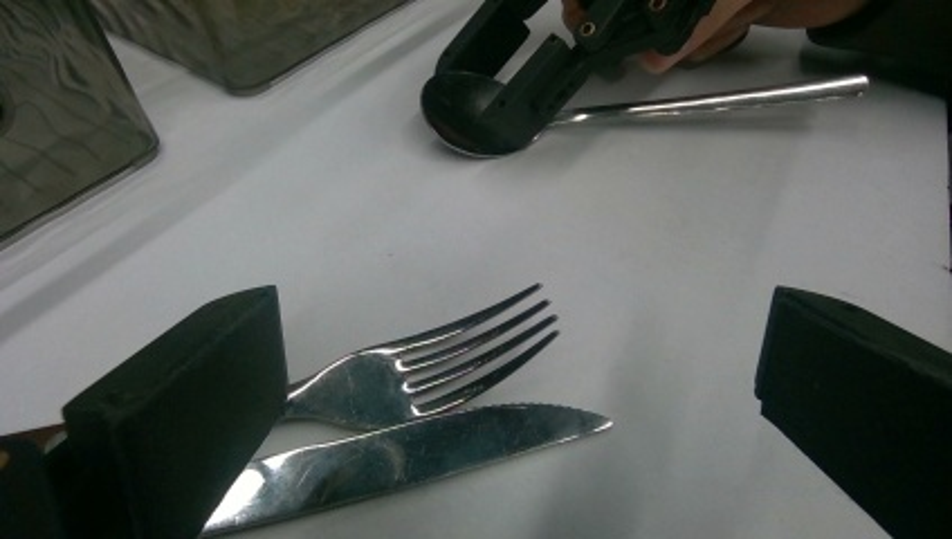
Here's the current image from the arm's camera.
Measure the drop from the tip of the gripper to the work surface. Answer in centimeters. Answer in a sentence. To bring its tips level with the work surface, the hand must descend 3.2 cm.
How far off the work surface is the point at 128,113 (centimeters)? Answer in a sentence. Relative to the work surface, the height of the point at 128,113 is 1.9 cm.
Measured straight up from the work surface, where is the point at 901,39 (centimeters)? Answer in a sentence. Measured up from the work surface, the point at 901,39 is at 3.3 cm.
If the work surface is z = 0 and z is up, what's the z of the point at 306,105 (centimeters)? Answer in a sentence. Measured up from the work surface, the point at 306,105 is at 0.0 cm.
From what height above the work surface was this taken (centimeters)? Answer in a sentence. The lens's height over the work surface is 12.6 cm.
